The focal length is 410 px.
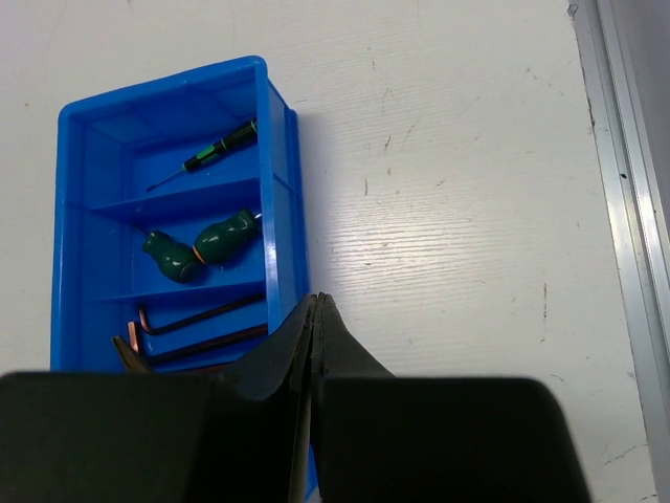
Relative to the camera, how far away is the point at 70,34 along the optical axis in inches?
18.98

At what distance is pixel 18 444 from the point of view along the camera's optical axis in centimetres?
3.0

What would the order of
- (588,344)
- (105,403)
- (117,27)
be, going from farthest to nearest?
(117,27) → (588,344) → (105,403)

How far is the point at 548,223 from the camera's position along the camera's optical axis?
0.322m

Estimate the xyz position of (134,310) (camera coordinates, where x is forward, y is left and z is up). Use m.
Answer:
(0.396, 0.195, -0.051)

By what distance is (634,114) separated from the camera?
326mm

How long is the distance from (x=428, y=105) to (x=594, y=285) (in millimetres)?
200

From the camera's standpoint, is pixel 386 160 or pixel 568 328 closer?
pixel 568 328

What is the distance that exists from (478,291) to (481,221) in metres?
0.057

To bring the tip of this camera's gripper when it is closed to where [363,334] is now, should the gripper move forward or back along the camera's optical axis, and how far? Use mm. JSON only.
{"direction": "forward", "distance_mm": 197}

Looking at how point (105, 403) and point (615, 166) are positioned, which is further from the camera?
point (615, 166)

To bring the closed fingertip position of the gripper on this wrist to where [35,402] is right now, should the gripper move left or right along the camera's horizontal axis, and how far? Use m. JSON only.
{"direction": "left", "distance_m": 0.017}

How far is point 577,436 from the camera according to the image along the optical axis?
296 millimetres

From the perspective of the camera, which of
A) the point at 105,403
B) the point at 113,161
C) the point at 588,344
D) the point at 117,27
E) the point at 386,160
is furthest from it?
the point at 117,27

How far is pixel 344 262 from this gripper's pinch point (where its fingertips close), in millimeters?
211

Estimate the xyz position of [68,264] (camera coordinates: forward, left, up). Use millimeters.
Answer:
(336, 221, -6)

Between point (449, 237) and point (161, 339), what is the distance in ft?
0.923

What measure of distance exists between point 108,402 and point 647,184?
0.395 m

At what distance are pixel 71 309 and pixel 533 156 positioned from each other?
1.304ft

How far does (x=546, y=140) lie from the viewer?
1.085 ft

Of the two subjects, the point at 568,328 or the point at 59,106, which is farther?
the point at 59,106

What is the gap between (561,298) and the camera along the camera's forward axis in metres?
0.312

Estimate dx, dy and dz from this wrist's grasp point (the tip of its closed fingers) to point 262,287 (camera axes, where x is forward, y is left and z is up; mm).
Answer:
(193, 55, -8)

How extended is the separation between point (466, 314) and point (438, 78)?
208 mm

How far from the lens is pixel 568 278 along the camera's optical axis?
31.2cm

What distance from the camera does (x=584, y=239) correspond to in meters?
0.314

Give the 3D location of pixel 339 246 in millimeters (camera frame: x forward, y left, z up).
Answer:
(362, -4, 10)
